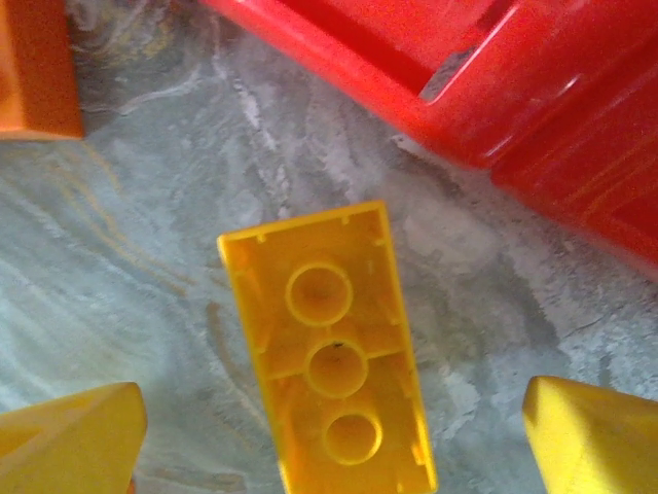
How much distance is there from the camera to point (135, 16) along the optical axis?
0.088 metres

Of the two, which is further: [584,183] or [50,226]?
[50,226]

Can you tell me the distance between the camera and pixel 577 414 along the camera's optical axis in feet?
0.246

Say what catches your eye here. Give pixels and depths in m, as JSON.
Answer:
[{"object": "bench", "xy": [134, 257], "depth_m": 0.097}, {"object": "yellow lego", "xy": [329, 350], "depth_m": 0.089}, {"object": "red containers", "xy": [535, 103], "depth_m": 0.055}]

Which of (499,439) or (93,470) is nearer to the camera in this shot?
(93,470)

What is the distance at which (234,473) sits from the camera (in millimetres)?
109

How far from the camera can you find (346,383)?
84 millimetres

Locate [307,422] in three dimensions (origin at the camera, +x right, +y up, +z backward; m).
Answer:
(-0.005, -0.040, -0.092)

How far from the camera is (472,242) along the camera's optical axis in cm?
10.0

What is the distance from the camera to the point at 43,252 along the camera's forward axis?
0.316ft

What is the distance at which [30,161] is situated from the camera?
92 mm

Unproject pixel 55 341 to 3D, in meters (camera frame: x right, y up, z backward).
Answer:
(-0.070, -0.024, -0.100)

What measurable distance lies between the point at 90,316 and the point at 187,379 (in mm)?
29

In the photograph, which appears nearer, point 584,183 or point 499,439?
point 584,183

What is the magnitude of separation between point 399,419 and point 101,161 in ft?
0.299

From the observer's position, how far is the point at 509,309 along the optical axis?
10.3 cm

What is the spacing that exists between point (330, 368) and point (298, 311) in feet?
0.053

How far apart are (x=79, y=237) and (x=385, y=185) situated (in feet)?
0.244
